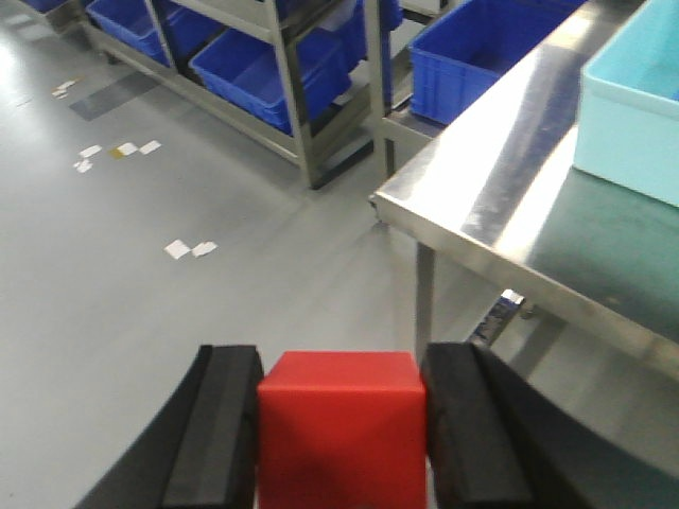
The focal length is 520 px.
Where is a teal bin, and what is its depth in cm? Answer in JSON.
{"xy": [628, 135], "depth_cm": 40.9}
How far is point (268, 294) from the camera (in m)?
1.35
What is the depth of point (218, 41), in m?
1.63
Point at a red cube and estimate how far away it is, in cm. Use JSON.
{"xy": [343, 444], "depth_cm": 10.5}
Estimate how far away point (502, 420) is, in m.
0.09
